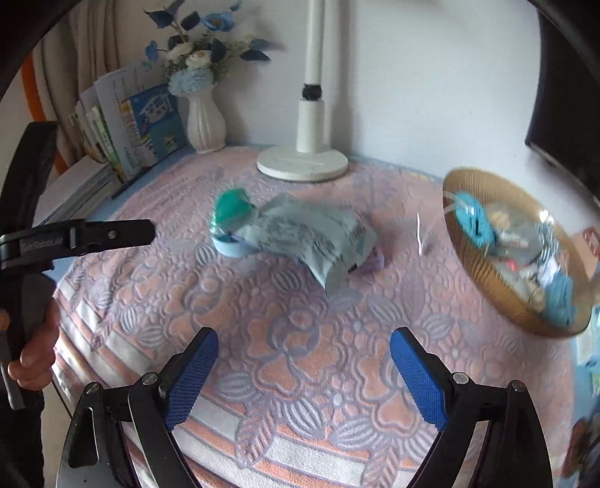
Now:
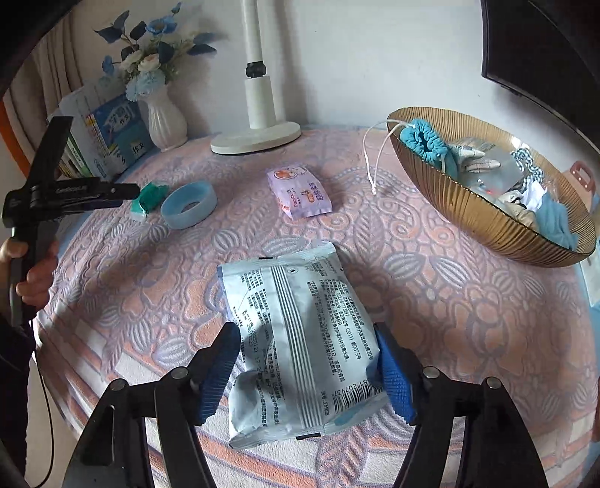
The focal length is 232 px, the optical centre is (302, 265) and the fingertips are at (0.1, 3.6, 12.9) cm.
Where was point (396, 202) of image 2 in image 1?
[435, 262]
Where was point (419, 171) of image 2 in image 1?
[464, 246]
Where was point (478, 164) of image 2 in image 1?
[511, 244]
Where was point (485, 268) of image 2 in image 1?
[497, 333]
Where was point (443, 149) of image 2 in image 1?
[490, 236]
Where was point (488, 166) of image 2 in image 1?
[518, 246]
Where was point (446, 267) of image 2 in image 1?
[469, 330]
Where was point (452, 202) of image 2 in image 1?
[483, 276]
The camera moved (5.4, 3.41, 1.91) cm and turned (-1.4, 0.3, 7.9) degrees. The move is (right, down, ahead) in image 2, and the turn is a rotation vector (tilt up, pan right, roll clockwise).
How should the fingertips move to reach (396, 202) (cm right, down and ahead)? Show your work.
Match in image 1: (435, 262)
Lens distortion: too large to triangulate
Estimated depth ≈ 21.2 cm
Right of the camera ≈ 9.4 cm
Down from the camera ≈ -6.3 cm
Offset = (right, down, depth) − fingertips = (9.4, -6.3, 21.2) − (0.1, 3.6, 12.9) = (9.3, -9.9, 8.3) cm
Is that point where the fingertips would close? no
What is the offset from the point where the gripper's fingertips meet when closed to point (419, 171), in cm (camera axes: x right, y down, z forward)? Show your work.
Match in image 1: (464, 246)
Lens distortion: too large to triangulate
Estimated depth ≈ 14.4 cm
Right of the camera ≈ 8.6 cm
Down from the camera ≈ -6.9 cm
Offset = (right, down, depth) − fingertips = (8.6, -6.9, 14.4) − (0.1, 3.6, 12.9) = (8.5, -10.5, 1.5) cm
Is that point where the fingertips would close? no
